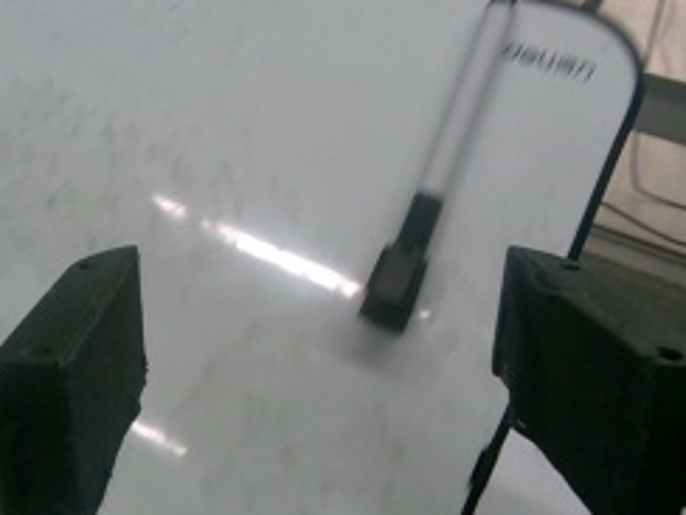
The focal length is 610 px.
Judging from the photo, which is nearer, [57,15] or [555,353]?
[555,353]

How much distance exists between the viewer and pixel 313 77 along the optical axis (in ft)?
0.75

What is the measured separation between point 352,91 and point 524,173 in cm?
6.7

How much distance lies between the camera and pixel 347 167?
21.9cm

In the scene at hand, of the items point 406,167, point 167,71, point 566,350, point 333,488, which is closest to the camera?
point 566,350

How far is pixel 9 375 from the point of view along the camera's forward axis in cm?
6.5

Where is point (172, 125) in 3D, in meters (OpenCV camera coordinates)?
(-0.068, -0.052, 0.236)

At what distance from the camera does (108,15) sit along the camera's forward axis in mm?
254

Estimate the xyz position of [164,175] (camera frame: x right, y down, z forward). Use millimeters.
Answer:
(-70, -32, 231)

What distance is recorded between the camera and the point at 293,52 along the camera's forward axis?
0.768 feet

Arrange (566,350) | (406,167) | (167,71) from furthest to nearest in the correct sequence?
(167,71) > (406,167) > (566,350)

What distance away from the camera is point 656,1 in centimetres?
274.6

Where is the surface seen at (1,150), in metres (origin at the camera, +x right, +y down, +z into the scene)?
(-0.148, -0.046, 0.248)

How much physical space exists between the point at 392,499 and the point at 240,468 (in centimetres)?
5.0

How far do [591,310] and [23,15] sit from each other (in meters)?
0.28

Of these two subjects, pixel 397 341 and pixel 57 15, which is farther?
pixel 57 15

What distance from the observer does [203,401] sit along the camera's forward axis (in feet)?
0.69

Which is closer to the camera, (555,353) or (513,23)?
(555,353)

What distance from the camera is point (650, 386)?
72 millimetres

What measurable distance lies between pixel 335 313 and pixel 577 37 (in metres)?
0.12

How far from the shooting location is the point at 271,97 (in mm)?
231

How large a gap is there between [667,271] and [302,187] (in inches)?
64.78

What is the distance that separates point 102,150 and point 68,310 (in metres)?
0.18
